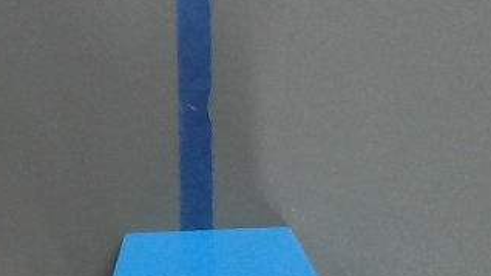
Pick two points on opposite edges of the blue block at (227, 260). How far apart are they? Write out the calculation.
Actual size ~ 4.9 cm
Edges: (116, 266), (306, 257)
Size in pixels = sqrt((306 - 116)**2 + (266 - 257)**2) = 190 px
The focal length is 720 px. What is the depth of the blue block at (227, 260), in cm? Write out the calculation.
Depth = focal length * actual size / size in pixels = 720 * 4.9 / 190 = 18.6 cm
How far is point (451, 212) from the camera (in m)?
0.215
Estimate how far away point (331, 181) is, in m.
0.215
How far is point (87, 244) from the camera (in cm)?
21.7
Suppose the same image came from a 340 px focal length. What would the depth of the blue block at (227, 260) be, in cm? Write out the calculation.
Depth = focal length * actual size / size in pixels = 340 * 4.9 / 190 = 8.8 cm
